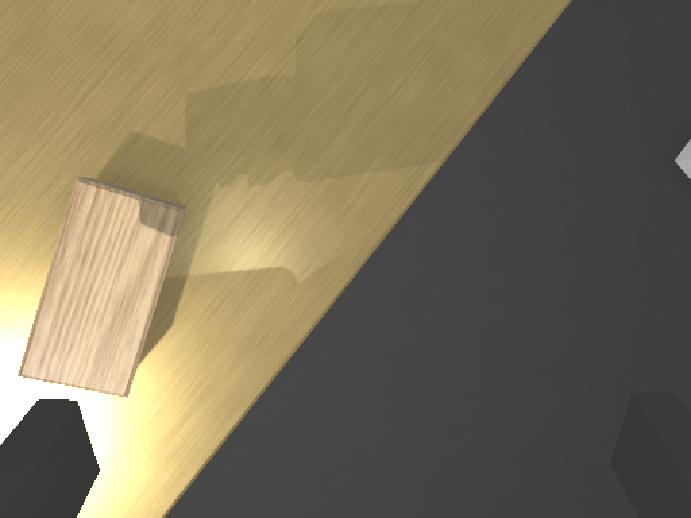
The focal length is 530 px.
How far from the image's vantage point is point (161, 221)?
183 mm

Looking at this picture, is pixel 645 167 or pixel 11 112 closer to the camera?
pixel 11 112

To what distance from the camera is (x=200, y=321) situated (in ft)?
0.742

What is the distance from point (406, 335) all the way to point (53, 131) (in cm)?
108.5

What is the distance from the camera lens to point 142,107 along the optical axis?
210 millimetres

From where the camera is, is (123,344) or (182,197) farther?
(182,197)

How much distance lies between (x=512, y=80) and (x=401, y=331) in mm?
636

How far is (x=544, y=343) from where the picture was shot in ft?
4.396

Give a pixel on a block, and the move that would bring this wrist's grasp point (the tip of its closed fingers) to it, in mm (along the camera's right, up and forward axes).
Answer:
(101, 288), offset (-84, 25, 74)

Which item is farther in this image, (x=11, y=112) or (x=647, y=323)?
(x=647, y=323)

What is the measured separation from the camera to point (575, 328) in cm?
136.0

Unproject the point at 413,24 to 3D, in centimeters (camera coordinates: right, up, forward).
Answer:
(3.0, 10.4, 23.6)

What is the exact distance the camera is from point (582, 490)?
1.431 meters

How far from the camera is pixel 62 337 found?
0.178 m

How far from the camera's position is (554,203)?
4.255 ft

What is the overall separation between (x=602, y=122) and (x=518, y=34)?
121.5 cm

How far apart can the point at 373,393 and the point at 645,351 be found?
30.66 inches

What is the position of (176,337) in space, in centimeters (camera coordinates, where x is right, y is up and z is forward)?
(-7.2, -3.3, 22.4)
